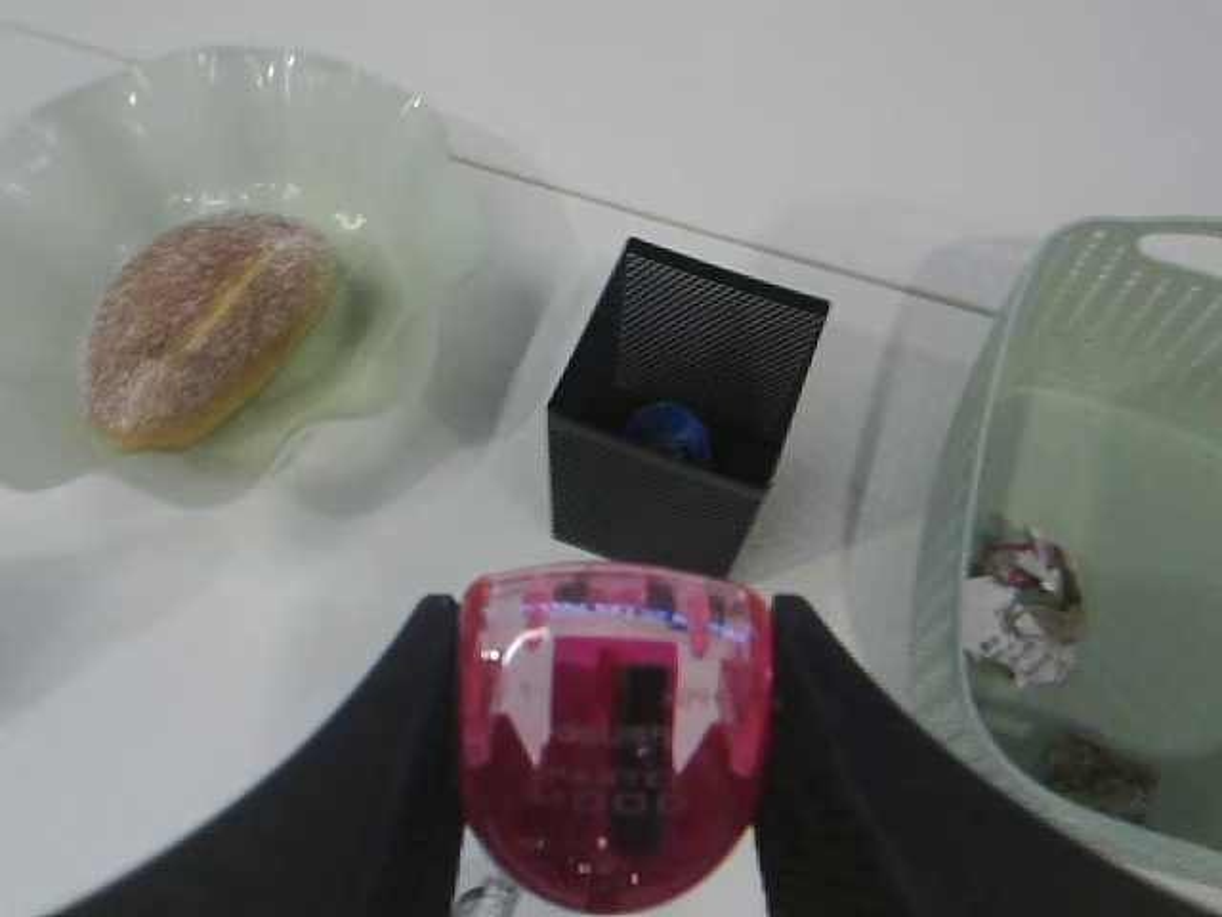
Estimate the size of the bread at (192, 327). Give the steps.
Real size ≈ 11.2 cm
Opposite edges: (95, 425), (299, 221)
Size in pixels = √((299 − 95)² + (425 − 221)²) = 288 px
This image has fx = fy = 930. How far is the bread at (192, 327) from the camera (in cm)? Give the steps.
Distance from the camera = focal length × real size ÷ size in pixels = 930 × 11.2 ÷ 288 = 36.2 cm
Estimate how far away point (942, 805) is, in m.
0.073
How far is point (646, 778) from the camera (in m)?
0.102
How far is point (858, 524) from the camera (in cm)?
38.4
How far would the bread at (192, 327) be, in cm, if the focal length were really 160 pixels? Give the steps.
Distance from the camera = focal length × real size ÷ size in pixels = 160 × 11.2 ÷ 288 = 6.2 cm
